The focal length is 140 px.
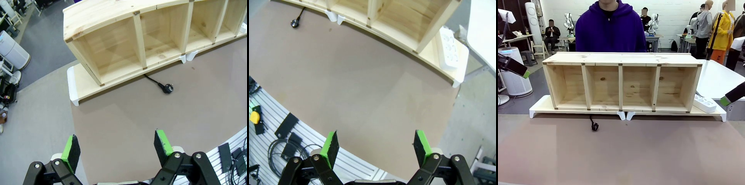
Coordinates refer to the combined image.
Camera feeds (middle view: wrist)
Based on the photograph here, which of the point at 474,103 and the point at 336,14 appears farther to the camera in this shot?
the point at 474,103

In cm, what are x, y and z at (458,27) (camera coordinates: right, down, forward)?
(124.4, -99.3, 160.2)

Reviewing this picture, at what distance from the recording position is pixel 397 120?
47.3cm

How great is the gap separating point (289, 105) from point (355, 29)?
39.4cm

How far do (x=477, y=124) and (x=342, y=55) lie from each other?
1.821 metres

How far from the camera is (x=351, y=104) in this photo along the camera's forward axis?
470mm

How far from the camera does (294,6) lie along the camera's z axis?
537mm

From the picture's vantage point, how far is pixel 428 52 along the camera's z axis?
477 millimetres

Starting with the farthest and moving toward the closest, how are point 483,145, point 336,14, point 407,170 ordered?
point 483,145, point 336,14, point 407,170

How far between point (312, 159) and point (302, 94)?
0.425 metres

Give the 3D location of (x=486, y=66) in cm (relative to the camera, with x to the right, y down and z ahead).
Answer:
(77.1, -19.7, 71.1)

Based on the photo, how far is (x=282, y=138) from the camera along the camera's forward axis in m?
0.537

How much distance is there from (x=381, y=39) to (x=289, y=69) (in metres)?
0.384

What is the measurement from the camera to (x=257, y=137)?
1.742 ft

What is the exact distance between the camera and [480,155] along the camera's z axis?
4.409 ft

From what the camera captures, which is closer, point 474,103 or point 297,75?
point 297,75

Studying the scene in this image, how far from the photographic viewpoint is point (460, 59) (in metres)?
0.484
